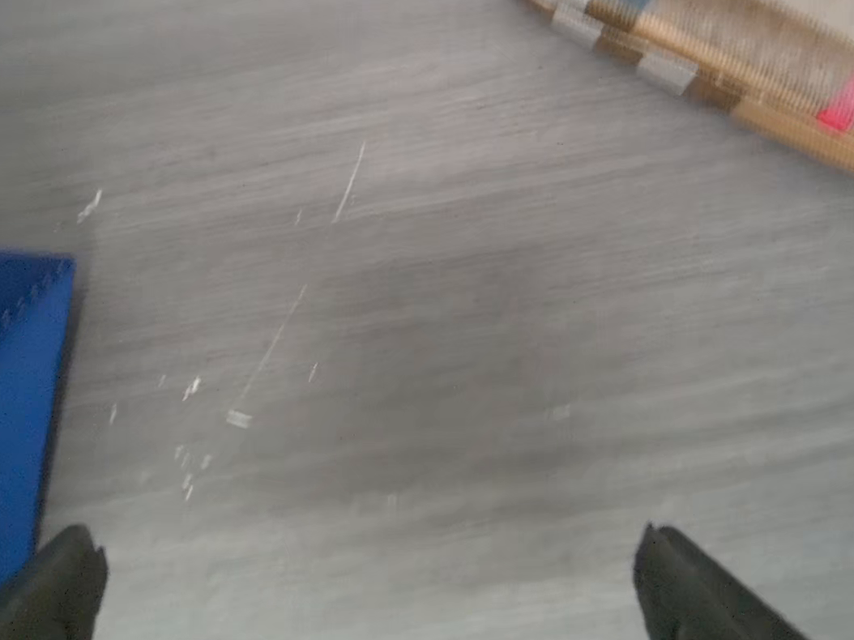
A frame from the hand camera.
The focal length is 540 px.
Question: Find: distance between gripper tips and the bag at 779,14. Report lengths in centimeters. Reply in plain English.
Answer: roughly 17.6 cm

